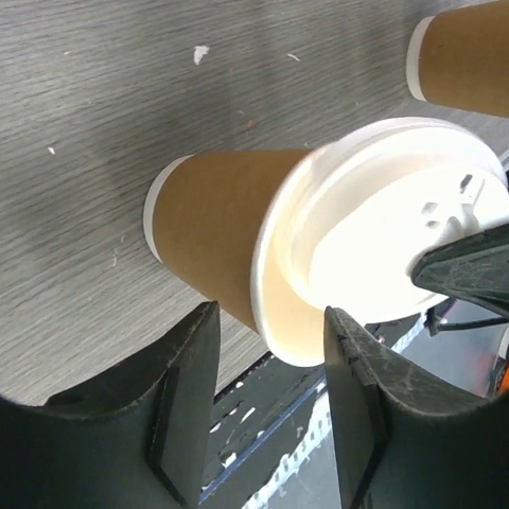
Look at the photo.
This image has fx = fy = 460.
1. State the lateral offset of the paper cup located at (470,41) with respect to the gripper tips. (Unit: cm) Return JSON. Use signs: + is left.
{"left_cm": -13.0}
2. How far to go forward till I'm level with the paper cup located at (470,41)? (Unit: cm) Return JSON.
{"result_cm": 22.0}
